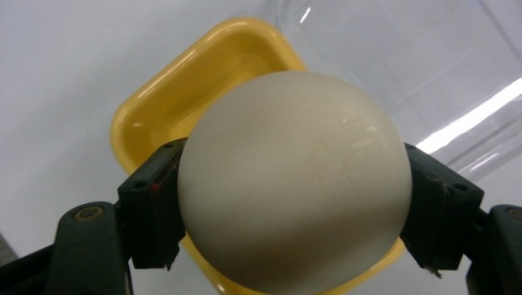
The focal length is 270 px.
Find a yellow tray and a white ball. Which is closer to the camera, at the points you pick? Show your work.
Yellow tray: at (244, 51), depth ≈ 12.3 cm
White ball: at (294, 180), depth ≈ 6.8 cm
Depths: 6.8 < 12.3
Answer: white ball
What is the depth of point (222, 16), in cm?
14.8
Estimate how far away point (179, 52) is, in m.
0.15
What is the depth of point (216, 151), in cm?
7.1
